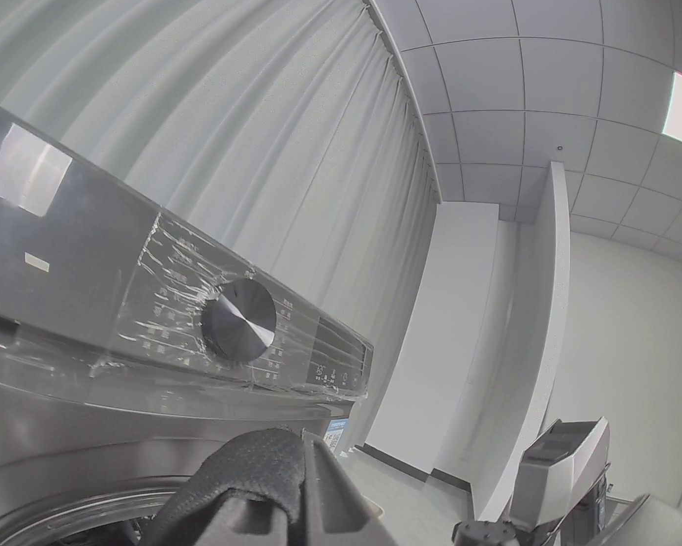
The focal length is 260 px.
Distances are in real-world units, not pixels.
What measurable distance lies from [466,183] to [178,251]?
3.145 meters

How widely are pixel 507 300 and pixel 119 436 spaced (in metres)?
3.088

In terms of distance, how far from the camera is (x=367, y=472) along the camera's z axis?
1753 millimetres

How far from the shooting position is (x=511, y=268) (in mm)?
2644

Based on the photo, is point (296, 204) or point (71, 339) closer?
point (71, 339)

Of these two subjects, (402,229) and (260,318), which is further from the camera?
(402,229)

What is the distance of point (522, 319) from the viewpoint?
2.375 metres

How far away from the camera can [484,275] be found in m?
2.577

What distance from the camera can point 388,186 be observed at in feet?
5.711

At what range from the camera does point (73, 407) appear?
78mm

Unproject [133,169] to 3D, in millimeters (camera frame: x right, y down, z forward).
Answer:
(-490, -273, 478)

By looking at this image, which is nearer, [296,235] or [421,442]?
[296,235]

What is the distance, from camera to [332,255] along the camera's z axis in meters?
1.238

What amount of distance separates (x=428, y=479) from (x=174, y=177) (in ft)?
9.423

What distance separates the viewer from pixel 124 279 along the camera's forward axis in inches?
4.13

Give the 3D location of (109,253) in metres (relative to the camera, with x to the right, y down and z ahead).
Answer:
(-0.118, -0.014, 0.099)

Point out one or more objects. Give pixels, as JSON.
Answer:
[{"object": "garment", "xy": [251, 467]}]

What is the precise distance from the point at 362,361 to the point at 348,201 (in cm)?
105.6
